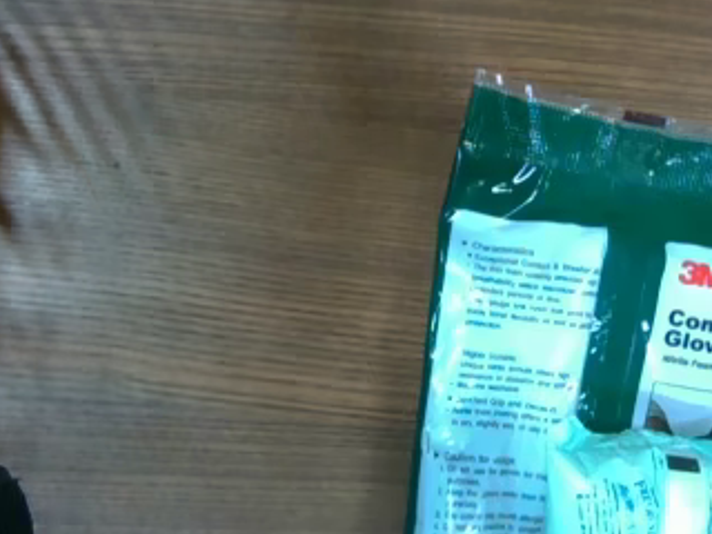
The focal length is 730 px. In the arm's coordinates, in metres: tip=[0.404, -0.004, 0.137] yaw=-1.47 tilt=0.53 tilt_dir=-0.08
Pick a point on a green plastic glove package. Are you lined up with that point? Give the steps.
Green plastic glove package: pixel (639, 225)
Going straight down, the gripper lands at: (392, 380)
Gap right in the picture: about 0.079 m
Gap up in the picture: about 0.052 m
Picture right, in the arm's axes = (cos(yaw), sin(yaw)) = (cos(-1.47), sin(-1.47)) = (0.101, -0.995)
Picture up, in the arm's axes = (-sin(yaw), cos(yaw)) = (0.995, 0.101)
Move = gap right * picture right + gap up * picture up = 0.079 * (0.101, -0.995) + 0.052 * (0.995, 0.101) = (0.060, -0.073) m
Goal = tip + move = (0.404, -0.004) + (0.060, -0.073) = (0.464, -0.077) m
Distance to move = sqrt(0.060^2 + (-0.073)^2) = 0.094 m
Lined up (within 0.02 m)? 0.094 >= 0.02, so no
